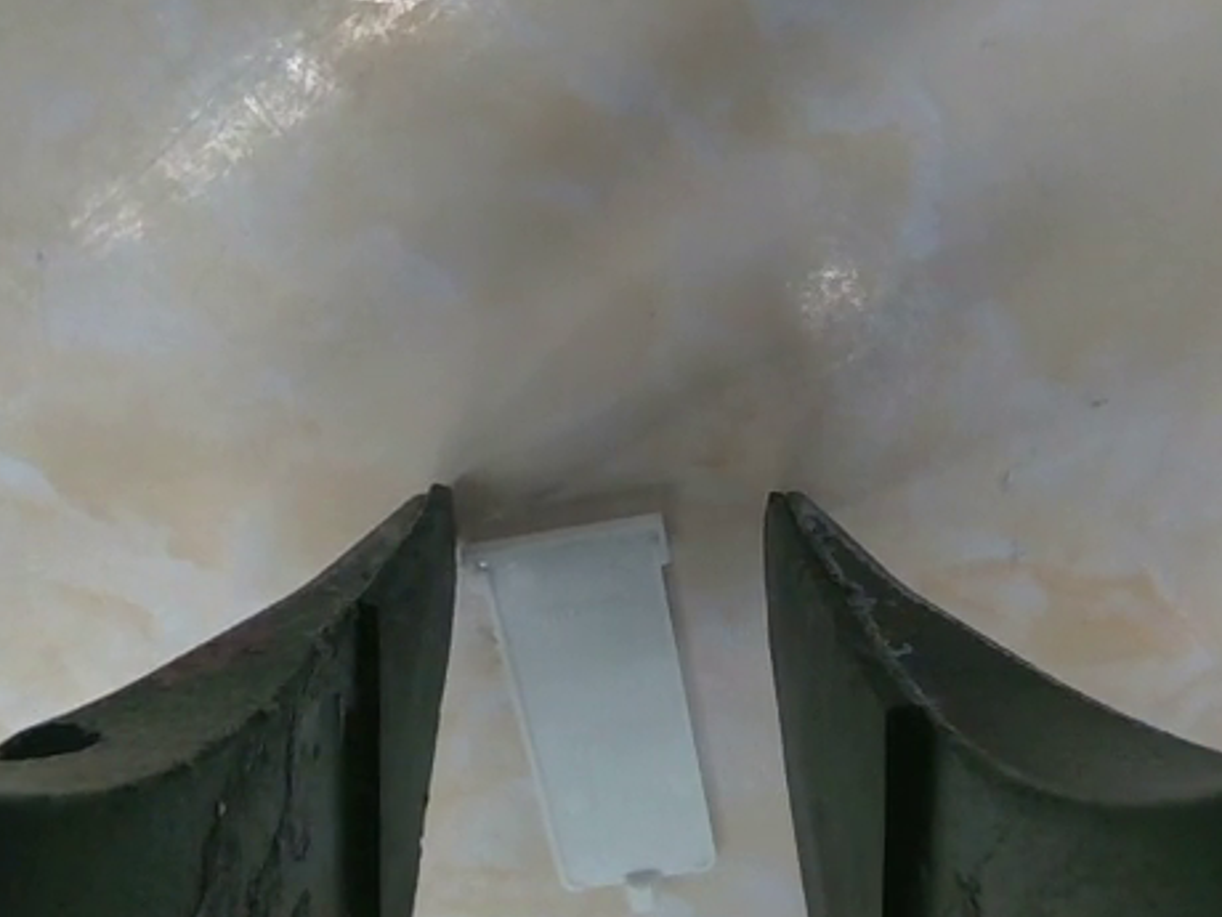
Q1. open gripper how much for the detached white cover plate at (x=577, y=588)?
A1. 24 millimeters

